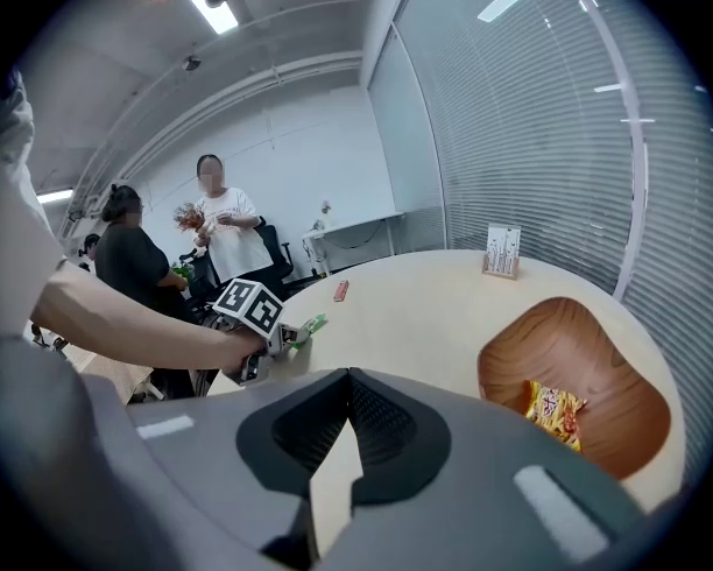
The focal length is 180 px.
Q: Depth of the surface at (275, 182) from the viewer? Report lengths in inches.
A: The camera is 78.0 inches from the surface at (275, 182).
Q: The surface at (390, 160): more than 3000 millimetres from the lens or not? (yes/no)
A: no
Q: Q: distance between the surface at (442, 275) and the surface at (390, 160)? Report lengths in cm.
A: Somewhere around 184.4 centimetres.
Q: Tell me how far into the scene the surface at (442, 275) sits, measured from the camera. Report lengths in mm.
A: Approximately 505 millimetres.
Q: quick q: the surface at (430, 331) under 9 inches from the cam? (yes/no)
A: no
